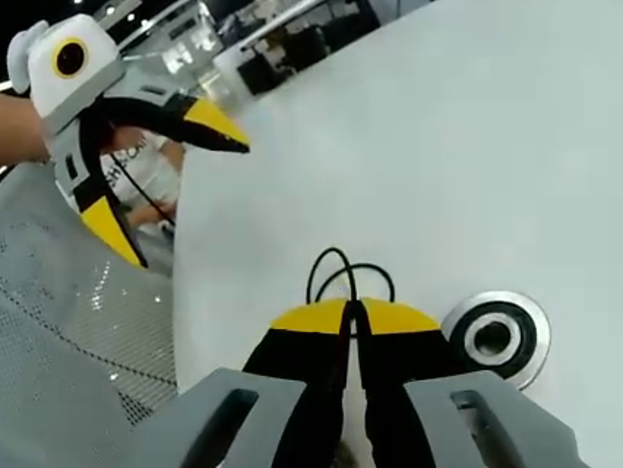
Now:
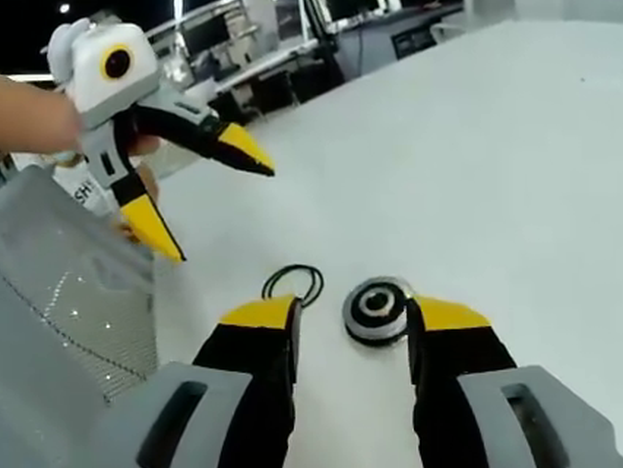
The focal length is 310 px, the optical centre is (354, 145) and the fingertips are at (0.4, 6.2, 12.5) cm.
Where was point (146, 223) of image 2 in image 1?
[103, 228]
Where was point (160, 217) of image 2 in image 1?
[120, 219]
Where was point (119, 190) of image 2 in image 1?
[80, 195]
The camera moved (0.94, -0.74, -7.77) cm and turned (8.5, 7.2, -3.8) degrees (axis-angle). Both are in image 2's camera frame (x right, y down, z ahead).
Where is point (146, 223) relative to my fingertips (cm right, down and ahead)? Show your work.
Match in image 1: (103, 228)
Lens distortion: too large to triangulate
Depth ≈ 14.7 cm
Right of the camera ≈ -12.1 cm
Down from the camera ≈ 4.5 cm
From the fingertips = (right, down, depth) − fingertips = (-12.1, 4.5, 14.7) − (0.4, 6.2, 12.5) = (-12.5, -1.7, 2.2) cm
Would the fingertips close on that exact spot? no
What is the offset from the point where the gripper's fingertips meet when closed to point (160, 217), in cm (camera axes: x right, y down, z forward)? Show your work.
Match in image 1: (120, 219)
Lens distortion: too large to triangulate
Depth ≈ 15.4 cm
Right of the camera ≈ -11.5 cm
Down from the camera ≈ 4.2 cm
From the fingertips = (right, down, depth) − fingertips = (-11.5, 4.2, 15.4) − (0.4, 6.2, 12.5) = (-11.9, -2.0, 2.9) cm
Would the fingertips close on that exact spot? no
